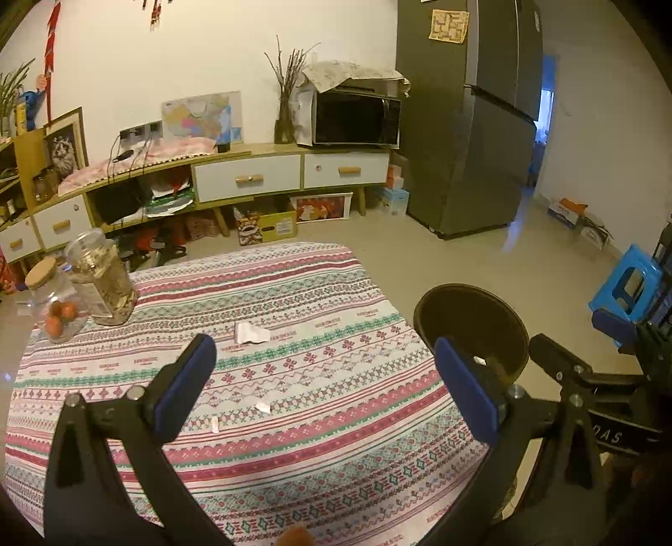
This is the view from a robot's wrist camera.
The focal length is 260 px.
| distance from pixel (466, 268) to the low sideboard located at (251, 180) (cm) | 104 |
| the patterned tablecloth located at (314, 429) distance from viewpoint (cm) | 25 |
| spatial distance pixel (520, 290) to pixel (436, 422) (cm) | 104 |
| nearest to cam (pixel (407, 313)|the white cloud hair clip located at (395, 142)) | No white cloud hair clip in this image. |
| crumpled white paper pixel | (251, 333) |
